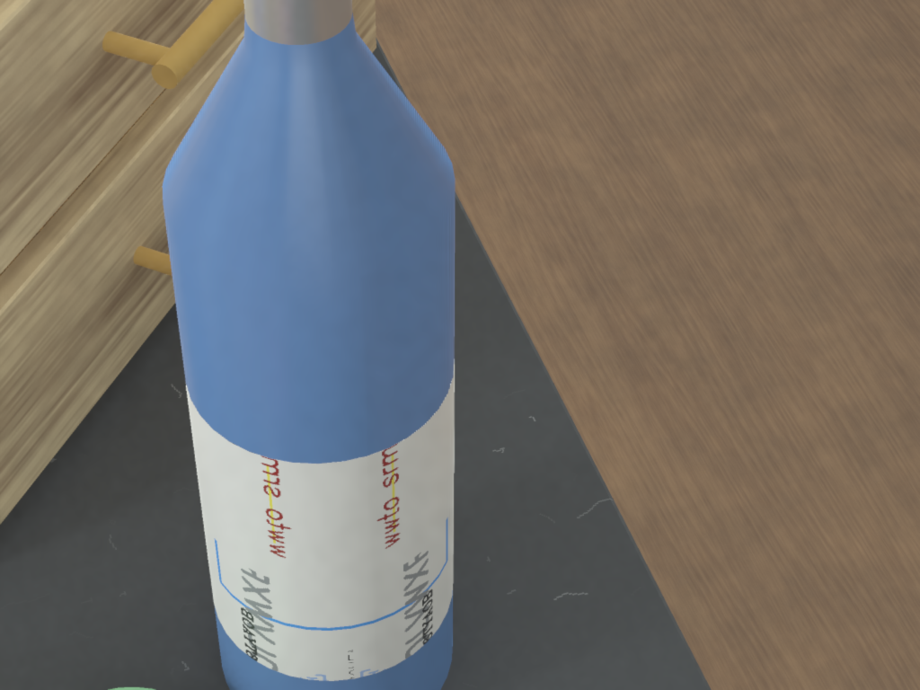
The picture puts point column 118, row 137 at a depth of 80.5 cm.
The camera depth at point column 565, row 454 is 85.7 cm.
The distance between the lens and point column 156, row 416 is 87.1 cm.
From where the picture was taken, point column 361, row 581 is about 69.1 cm away.
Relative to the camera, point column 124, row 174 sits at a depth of 81.9 cm.
